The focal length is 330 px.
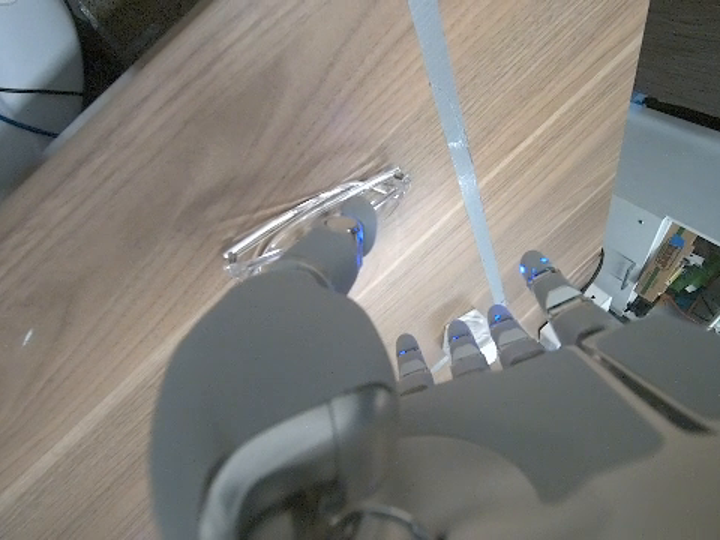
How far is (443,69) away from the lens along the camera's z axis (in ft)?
0.775

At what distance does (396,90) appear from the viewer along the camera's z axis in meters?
0.229

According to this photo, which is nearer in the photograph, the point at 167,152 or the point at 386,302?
the point at 167,152

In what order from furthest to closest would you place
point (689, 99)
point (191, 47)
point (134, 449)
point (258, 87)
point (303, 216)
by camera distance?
point (689, 99), point (134, 449), point (303, 216), point (258, 87), point (191, 47)

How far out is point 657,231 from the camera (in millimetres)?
1374

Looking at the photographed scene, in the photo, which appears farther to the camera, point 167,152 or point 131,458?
point 131,458

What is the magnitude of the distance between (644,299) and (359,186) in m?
2.169

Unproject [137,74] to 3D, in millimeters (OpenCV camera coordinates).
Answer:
(-103, -83, 167)

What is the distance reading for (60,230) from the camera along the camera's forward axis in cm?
18.5

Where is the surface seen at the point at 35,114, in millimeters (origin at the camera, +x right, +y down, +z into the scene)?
(-497, -218, 560)

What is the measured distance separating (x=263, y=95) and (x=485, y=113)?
0.180 metres

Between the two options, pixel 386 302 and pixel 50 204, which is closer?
pixel 50 204

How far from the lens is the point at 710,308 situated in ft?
5.540

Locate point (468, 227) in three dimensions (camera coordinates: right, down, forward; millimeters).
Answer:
(117, -42, 350)

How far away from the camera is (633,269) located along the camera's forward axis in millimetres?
1614

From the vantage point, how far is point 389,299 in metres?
0.353

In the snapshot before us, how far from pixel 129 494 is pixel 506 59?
48.2 cm

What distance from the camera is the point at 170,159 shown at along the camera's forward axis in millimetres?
190

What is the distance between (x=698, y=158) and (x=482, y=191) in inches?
65.76

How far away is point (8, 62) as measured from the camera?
51.9 cm

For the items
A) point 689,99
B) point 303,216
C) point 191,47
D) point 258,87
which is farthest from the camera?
point 689,99

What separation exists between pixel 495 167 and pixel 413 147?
0.107 metres

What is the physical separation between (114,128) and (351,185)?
137mm
